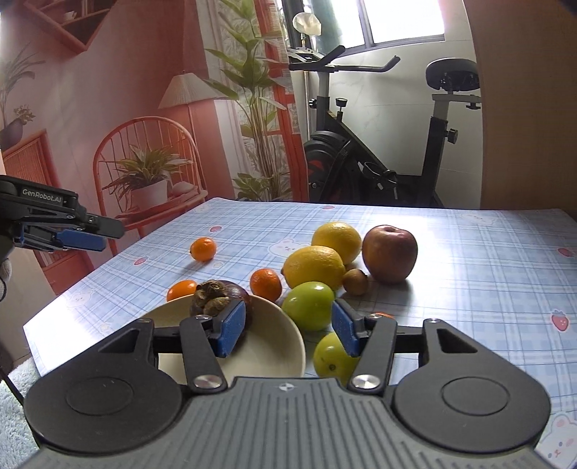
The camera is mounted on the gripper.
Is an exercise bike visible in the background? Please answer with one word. Yes
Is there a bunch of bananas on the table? No, there are no bananas on the table.
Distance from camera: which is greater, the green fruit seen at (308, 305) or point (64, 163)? I think point (64, 163).
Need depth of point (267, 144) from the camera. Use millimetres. It's 1112 millimetres away.
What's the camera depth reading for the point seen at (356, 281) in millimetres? 268 millimetres or so.
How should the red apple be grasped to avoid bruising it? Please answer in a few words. Gently, around its sides
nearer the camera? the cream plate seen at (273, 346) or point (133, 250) the cream plate seen at (273, 346)
